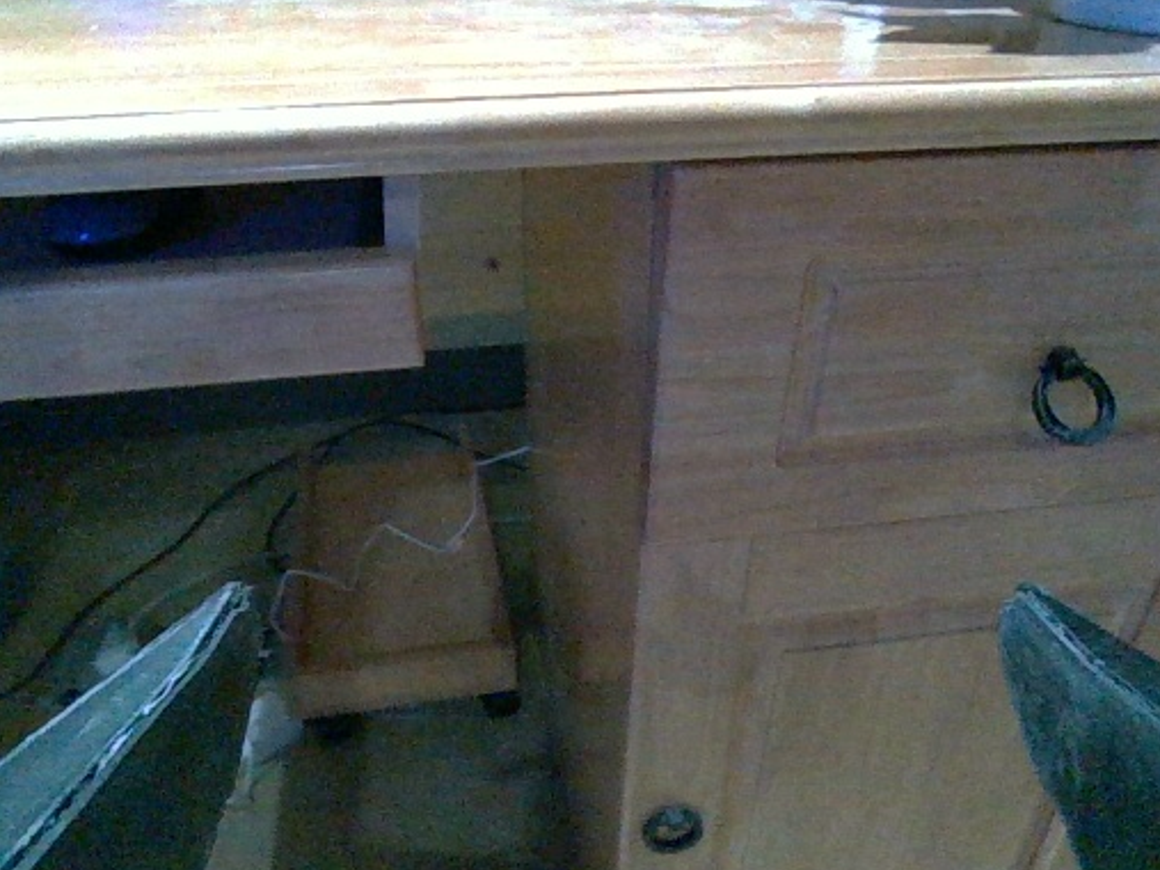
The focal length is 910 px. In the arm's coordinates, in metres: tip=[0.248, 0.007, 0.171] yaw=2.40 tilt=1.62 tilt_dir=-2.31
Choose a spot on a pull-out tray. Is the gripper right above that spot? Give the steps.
Pull-out tray: at (115, 326)
Spot straight below the gripper: (619, 629)
Gap right in the image: about -0.172 m
Gap up in the image: about 0.235 m
Image right, in the arm's axes = (cos(yaw), sin(yaw)) = (cos(2.40), sin(2.40)) = (-0.737, 0.675)
Image up, in the arm's axes = (-sin(yaw), cos(yaw)) = (-0.675, -0.737)
Move = gap right * image right + gap up * image up = -0.172 * (-0.737, 0.675) + 0.235 * (-0.675, -0.737) = (-0.032, -0.289) m
Goal = tip + move = (0.248, 0.007) + (-0.032, -0.289) = (0.216, -0.282) m
Length of the move = sqrt((-0.032)^2 + (-0.289)^2) = 0.291 m
Lined up (within 0.02 m)? 0.291 >= 0.02, so no
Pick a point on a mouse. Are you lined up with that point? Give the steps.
Mouse: at (115, 225)
Spot straight below the gripper: (619, 629)
Gap right in the image: about -0.170 m
Gap up in the image: about 0.252 m
Image right, in the arm's axes = (cos(yaw), sin(yaw)) = (cos(2.40), sin(2.40)) = (-0.737, 0.675)
Image up, in the arm's axes = (-sin(yaw), cos(yaw)) = (-0.675, -0.737)
Move = gap right * image right + gap up * image up = -0.170 * (-0.737, 0.675) + 0.252 * (-0.675, -0.737) = (-0.045, -0.300) m
Goal = tip + move = (0.248, 0.007) + (-0.045, -0.300) = (0.203, -0.293) m
Length of the move = sqrt((-0.045)^2 + (-0.300)^2) = 0.303 m
Lined up (within 0.02 m)? 0.303 >= 0.02, so no
